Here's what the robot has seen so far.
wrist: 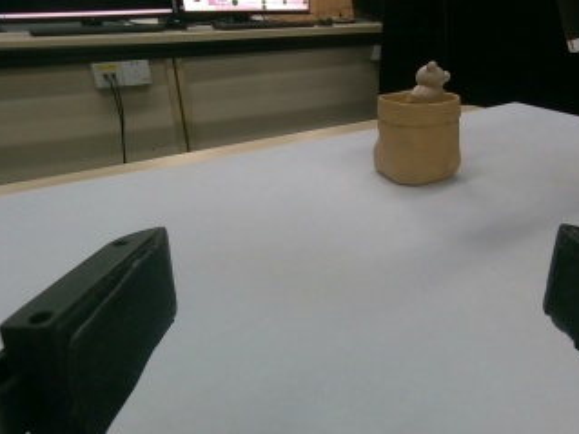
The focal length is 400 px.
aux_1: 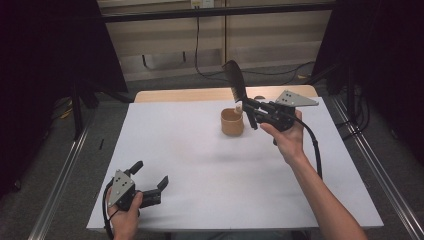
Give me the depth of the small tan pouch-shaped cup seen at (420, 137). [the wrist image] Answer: Roughly 13.7 inches.
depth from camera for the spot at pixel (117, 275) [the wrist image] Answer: I'd estimate 2.9 inches.
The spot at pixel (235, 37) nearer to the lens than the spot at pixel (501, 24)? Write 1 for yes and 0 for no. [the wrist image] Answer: 0
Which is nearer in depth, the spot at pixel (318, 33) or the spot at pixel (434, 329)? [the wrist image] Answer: The spot at pixel (434, 329) is closest.
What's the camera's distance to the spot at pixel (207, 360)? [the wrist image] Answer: 7.9 inches from the camera.
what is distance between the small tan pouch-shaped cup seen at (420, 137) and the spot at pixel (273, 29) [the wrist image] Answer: They're about 49.4 inches apart.
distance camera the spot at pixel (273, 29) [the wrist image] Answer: About 56.4 inches.
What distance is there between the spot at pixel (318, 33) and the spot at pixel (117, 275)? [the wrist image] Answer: Best guess: 63.0 inches.
